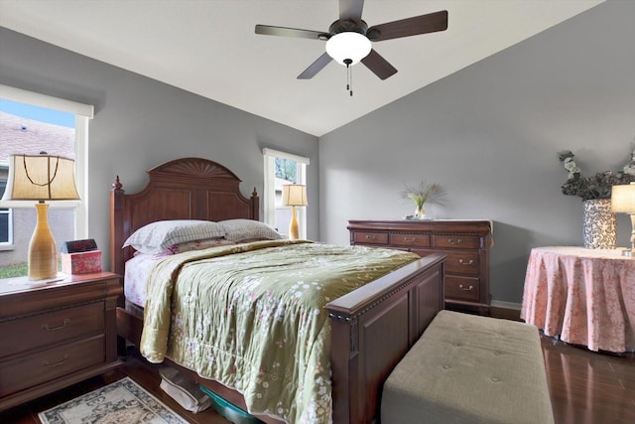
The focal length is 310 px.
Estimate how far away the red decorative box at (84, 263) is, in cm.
220.3
